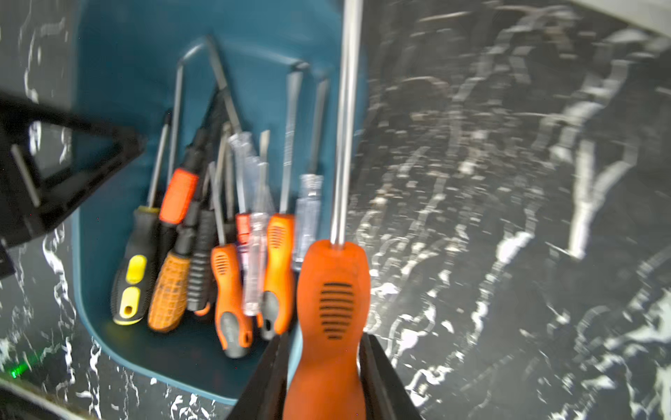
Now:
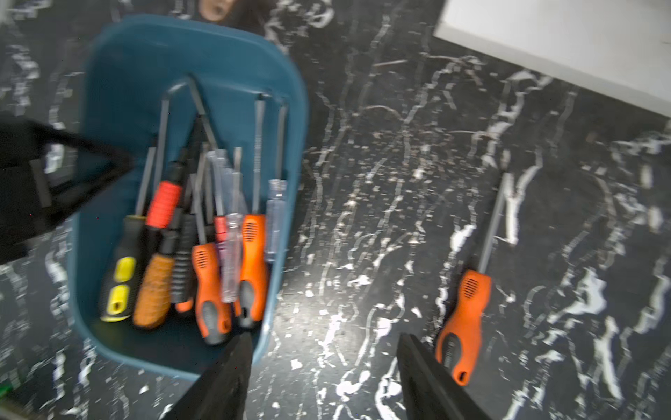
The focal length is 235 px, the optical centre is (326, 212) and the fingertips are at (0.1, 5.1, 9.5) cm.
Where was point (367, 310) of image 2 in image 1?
[391, 320]
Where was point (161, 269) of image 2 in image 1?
[176, 271]
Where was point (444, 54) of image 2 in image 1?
[519, 3]
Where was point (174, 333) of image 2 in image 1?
[190, 337]
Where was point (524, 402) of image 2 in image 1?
out of view
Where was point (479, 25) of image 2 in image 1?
out of view
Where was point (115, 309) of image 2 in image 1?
[127, 313]
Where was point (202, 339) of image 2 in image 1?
[222, 351]
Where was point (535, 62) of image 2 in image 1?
[652, 15]
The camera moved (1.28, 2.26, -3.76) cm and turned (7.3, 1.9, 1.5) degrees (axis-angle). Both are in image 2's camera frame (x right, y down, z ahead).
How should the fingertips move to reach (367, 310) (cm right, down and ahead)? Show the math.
Same point in image 1: (391, 320)
Lens distortion: small
With the camera's turn undone = (391, 320) rotated by (-7.3, -1.9, -1.5) degrees = (390, 356)
Disparity in y = 356 - 310 = 46 px
Pixels from centre = 356 - 212 = 144 px
Depth = (focal length × move down - pixels from centre × move ahead) / disparity = (235 × 2.26 - 144 × (-3.76)) / 46 = (531.1 - (-541.44)) / 46 = 1072.54 / 46 = 23.3 cm
Right of the camera ≈ 4.1 cm
Down from the camera ≈ 9.0 cm
Offset = (right, down, depth) - fingertips = (4.1, 9.0, 23.3) - (0.1, 5.1, 9.5) = (4.0, 3.9, 13.8) cm
Would the fingertips close on that exact spot? no
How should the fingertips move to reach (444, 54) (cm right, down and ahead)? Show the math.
Same point in image 1: (519, 3)
Lens distortion: small
With the camera's turn undone = (519, 3) rotated by (-7.3, -1.9, -1.5) degrees = (485, 51)
Disparity in x = 485 - 444 = 41 px
Pixels from centre = 485 - 326 = 159 px
Depth = (focal length × move right - pixels from centre × move ahead) / disparity = (235 × 1.28 - 159 × (-3.76)) / 41 = (300.8 - (-597.84)) / 41 = 898.64 / 41 = 21.9 cm
Right of the camera ≈ 11.0 cm
Down from the camera ≈ -13.8 cm
Offset = (right, down, depth) - fingertips = (11.0, -13.8, 21.9) - (0.1, 5.1, 9.5) = (10.9, -18.9, 12.4) cm
Would the fingertips close on that exact spot? no
